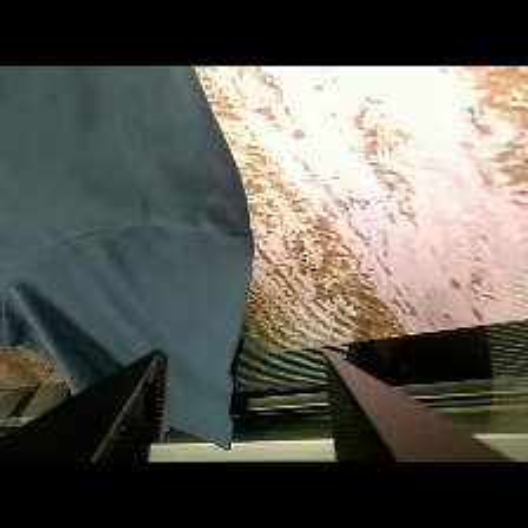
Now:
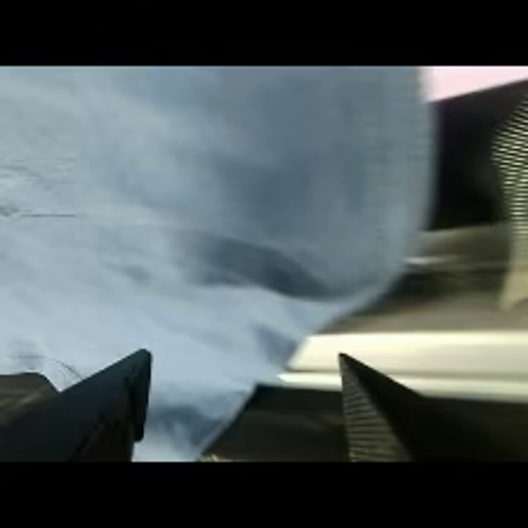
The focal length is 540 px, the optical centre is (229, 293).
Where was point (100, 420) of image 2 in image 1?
on the gripper
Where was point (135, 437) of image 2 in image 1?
on the gripper
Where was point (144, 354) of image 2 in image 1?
on the gripper
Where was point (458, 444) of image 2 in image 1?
on the gripper
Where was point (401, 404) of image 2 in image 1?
on the gripper
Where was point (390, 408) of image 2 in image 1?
on the gripper
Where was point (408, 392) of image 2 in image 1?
on the gripper
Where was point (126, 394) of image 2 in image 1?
on the gripper
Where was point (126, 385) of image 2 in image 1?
on the gripper
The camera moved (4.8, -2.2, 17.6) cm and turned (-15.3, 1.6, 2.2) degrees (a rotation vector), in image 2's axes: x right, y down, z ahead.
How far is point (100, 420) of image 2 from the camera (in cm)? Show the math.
Same point in image 1: it moves with the camera, so can't triangulate
Estimated depth ≈ 12.1 cm
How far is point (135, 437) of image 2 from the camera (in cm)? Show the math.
Same point in image 1: it moves with the camera, so can't triangulate
Estimated depth ≈ 15.2 cm
